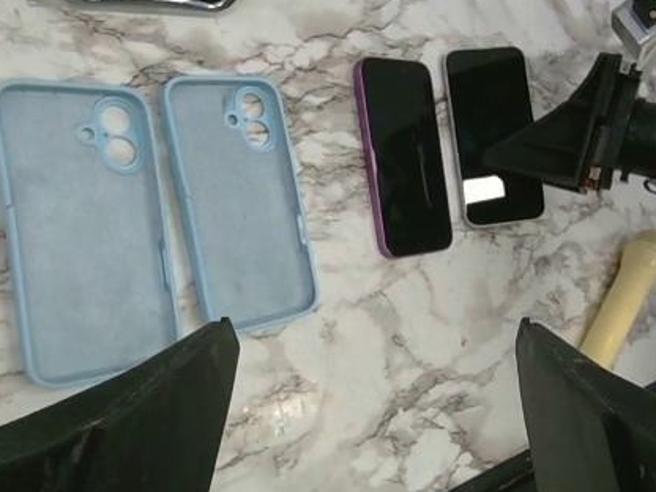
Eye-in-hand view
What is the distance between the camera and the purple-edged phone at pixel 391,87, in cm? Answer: Approximately 45.2cm.
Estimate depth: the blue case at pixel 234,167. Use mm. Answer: The depth is 371mm.
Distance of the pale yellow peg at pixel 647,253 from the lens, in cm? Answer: About 63.4cm from the camera.
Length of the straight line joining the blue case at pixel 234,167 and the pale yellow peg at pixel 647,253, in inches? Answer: Somewhere around 17.5in.
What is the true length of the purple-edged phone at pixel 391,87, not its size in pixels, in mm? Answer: Somewhere around 144mm.
